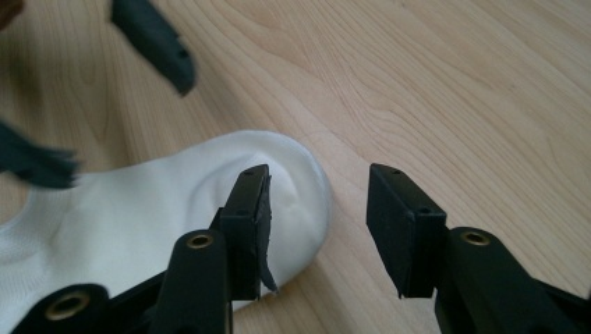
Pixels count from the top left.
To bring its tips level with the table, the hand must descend 4.2cm.
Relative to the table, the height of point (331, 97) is 0.0cm.
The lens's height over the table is 14.2cm.
